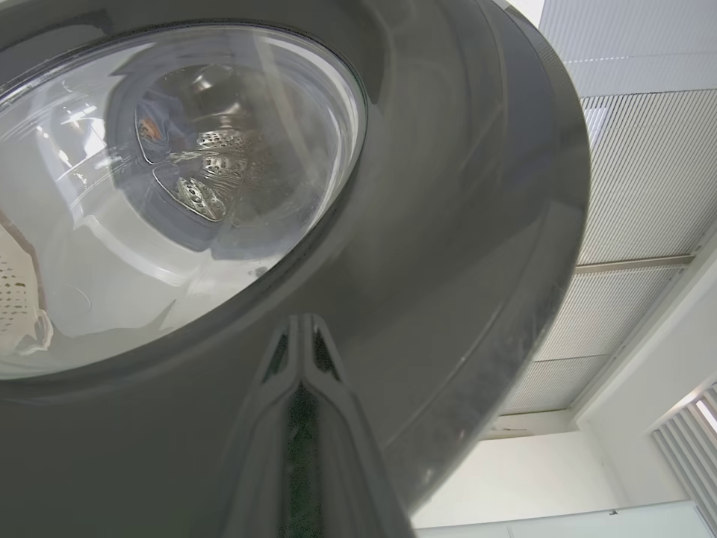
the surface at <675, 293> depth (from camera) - 1.99 m.
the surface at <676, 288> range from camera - 1.98 m.
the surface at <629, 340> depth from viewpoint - 2.31 m.
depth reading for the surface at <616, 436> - 2.41 m.
